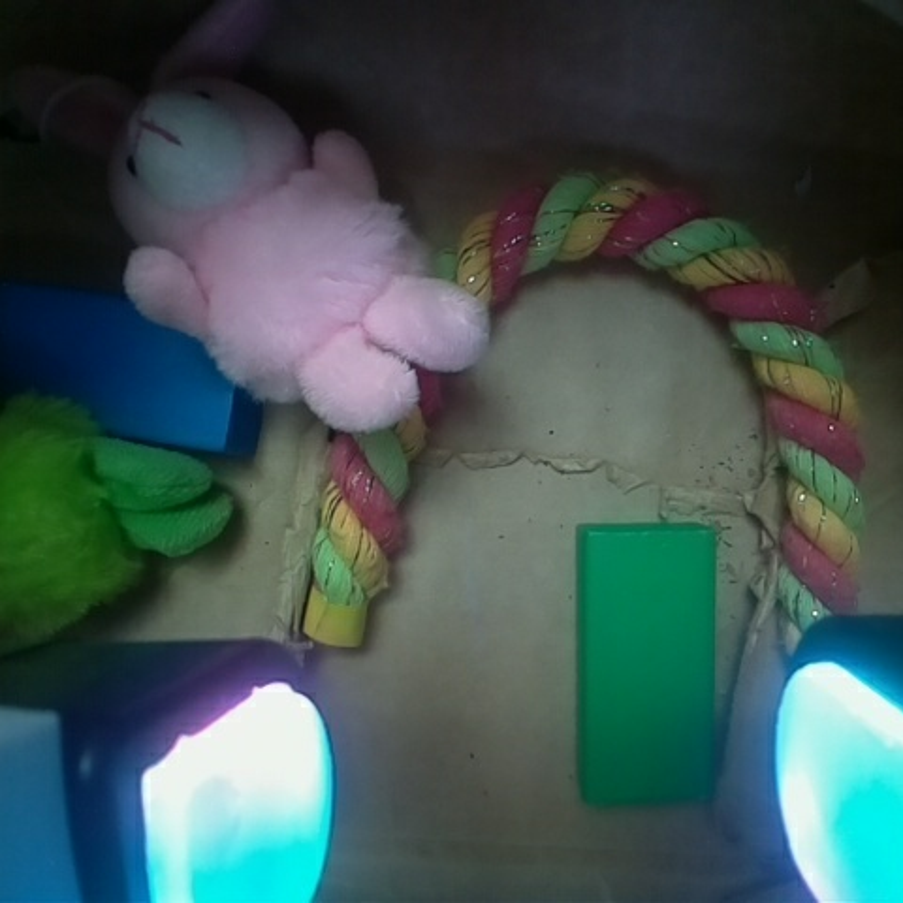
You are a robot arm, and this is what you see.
### Suppose this picture is shown in a mirrored, selfie-style preview. Does the pink plush rabbit appear on the left or right side of the green block at <646, 574>?
right

### Panning which way, right or left, would be sensible if you want the blue block at <64, 343> centred in the shot?
left

### If someone behind the camera can't find the green block at <646, 574>, should I say check to the right or left of the pink plush rabbit?
right

